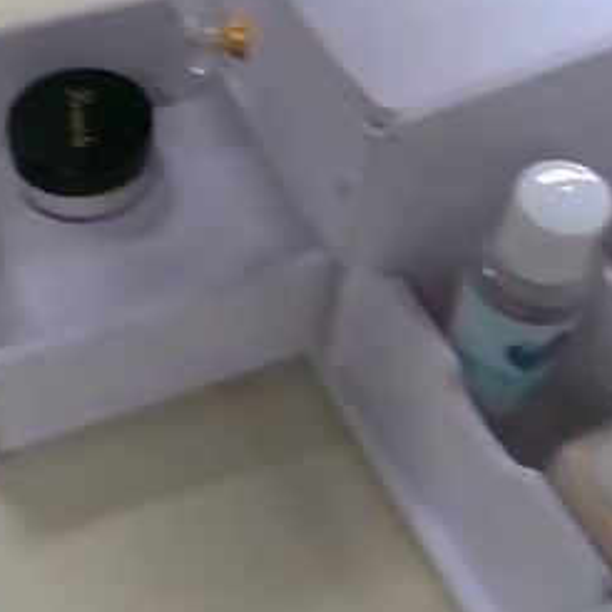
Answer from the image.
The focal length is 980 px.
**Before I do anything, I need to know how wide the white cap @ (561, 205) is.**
Roughly 2.2 cm

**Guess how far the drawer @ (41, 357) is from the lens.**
Roughly 26.7 cm

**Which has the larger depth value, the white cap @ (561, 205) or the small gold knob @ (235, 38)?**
The small gold knob

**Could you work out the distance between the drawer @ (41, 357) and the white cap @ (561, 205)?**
Roughly 13.9 cm

